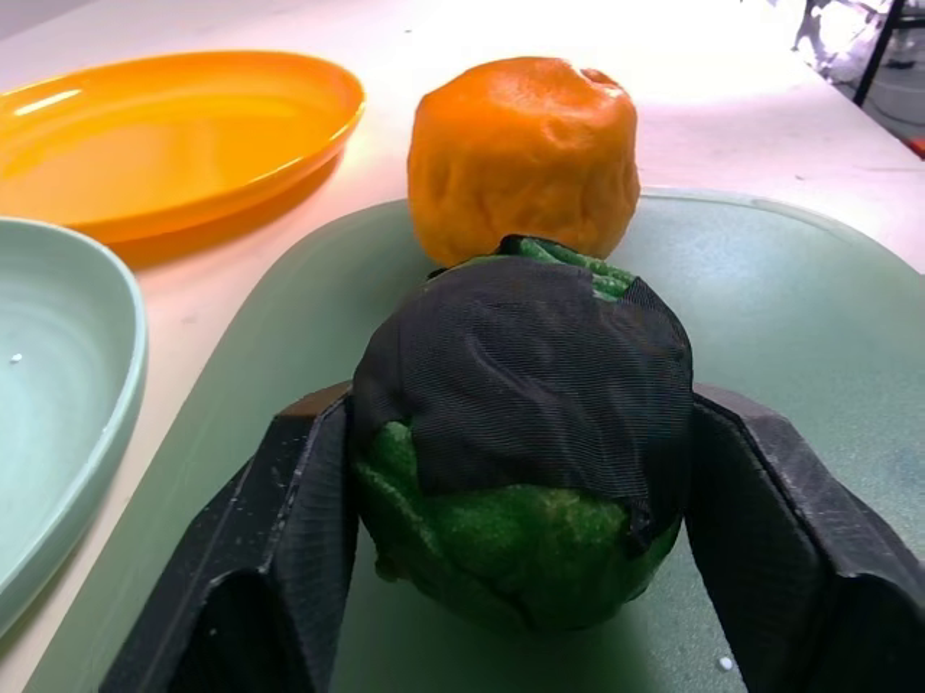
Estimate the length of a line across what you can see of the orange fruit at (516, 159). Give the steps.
Physical size ≈ 6.1 cm
Opposite edges: (407, 165), (634, 154)
Apparent size = √((634 − 407)² + (165 − 154)²) = 227 px
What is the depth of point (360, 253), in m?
0.196
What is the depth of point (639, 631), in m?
0.093
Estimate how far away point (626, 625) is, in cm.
9.4
